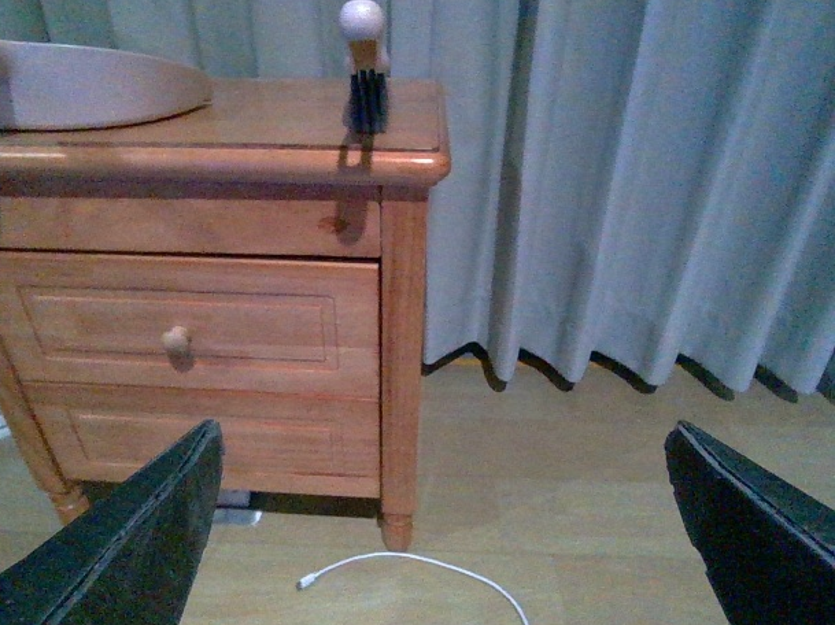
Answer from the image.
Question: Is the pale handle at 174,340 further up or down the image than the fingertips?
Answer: up

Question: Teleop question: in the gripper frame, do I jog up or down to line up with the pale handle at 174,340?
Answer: down

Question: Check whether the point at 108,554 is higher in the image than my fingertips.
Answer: nope

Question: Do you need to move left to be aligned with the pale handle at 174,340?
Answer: yep

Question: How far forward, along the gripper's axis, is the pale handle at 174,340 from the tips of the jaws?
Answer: 34.2 cm

